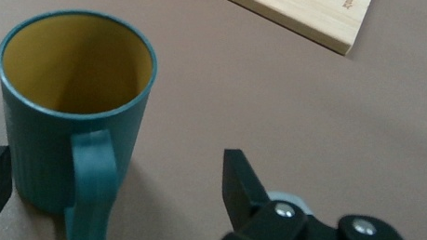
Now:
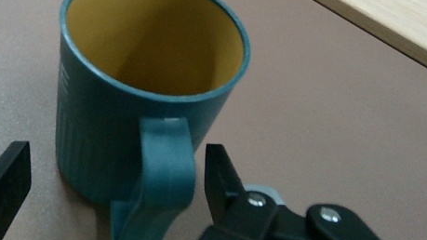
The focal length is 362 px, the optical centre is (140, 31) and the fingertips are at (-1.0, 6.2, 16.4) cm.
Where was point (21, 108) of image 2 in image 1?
out of view
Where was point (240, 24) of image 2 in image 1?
[149, 45]
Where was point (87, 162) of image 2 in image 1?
[38, 179]
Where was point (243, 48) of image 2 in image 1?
[151, 65]
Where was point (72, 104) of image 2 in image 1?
[17, 132]
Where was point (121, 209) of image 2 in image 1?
[72, 214]
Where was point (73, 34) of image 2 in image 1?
[10, 75]
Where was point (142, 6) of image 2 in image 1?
[71, 39]
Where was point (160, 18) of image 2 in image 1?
[88, 46]
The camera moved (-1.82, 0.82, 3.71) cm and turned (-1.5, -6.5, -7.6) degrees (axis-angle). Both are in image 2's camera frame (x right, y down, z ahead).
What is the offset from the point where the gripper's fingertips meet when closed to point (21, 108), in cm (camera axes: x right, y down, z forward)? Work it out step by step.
In image 1: out of view, so can't triangulate
Estimated depth ≈ 22.1 cm
Right of the camera = (x - centre x) × depth / focal length = (21 - 140) × 22.1 / 362 = -7.3 cm
Down from the camera = (y - centre y) × depth / focal length = (108 - 31) × 22.1 / 362 = 4.7 cm
From the fingertips = (right, down, depth) - fingertips = (-7.3, 4.7, 22.1) - (-1.0, 6.2, 16.4) = (-6.3, -1.5, 5.7) cm
Between the fingers? no
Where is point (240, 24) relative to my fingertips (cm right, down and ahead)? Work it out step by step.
In image 1: (149, 45)
Lens distortion: small
Without the rotation = (149, 45) rotated by (1.5, 6.5, 7.6) degrees = (189, 39)
Parallax in x = 189 - 240 = -51 px
Pixels from centre = 189 - 140 = 49 px
Depth = (focal length × move right - pixels from centre × move ahead) / parallax = (362 × (-1.82) - 49 × 3.71) / (-51) = (-658.84 - 181.79) / (-51) = -840.63 / (-51) = 16.5 cm
Right of the camera = (x - centre x) × depth / focal length = (240 - 140) × 16.5 / 362 = 4.6 cm
Down from the camera = (y - centre y) × depth / focal length = (24 - 31) × 16.5 / 362 = -0.3 cm
From the fingertips = (right, down, depth) - fingertips = (4.6, -0.3, 16.5) - (-1.0, 6.2, 16.4) = (5.6, -6.5, 0.1) cm
Between the fingers? no
